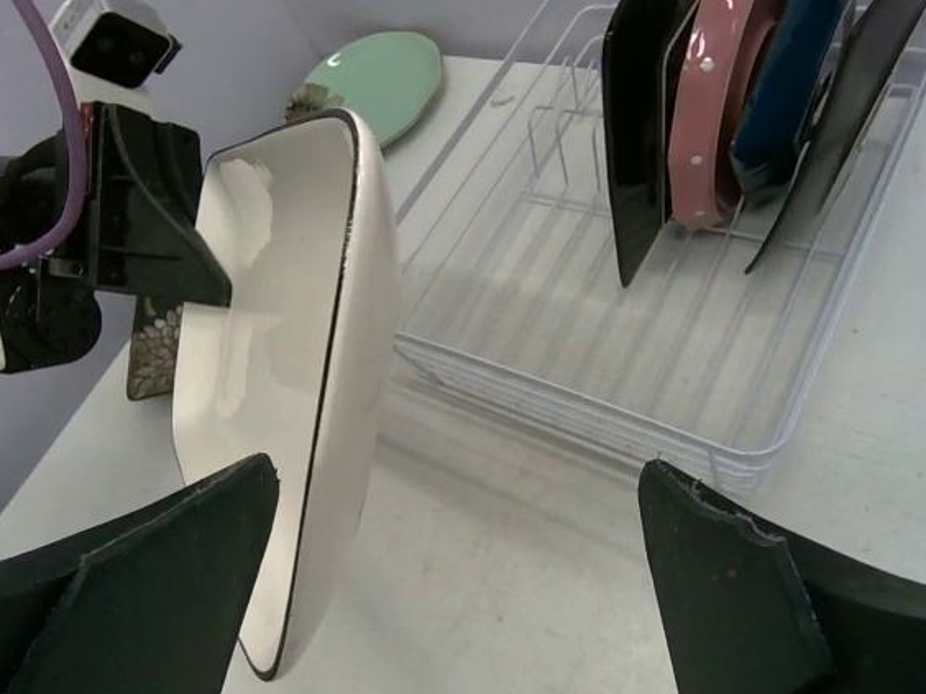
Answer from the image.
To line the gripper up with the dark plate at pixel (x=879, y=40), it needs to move eight inches right.
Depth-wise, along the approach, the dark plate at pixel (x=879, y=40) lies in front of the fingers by ten inches.
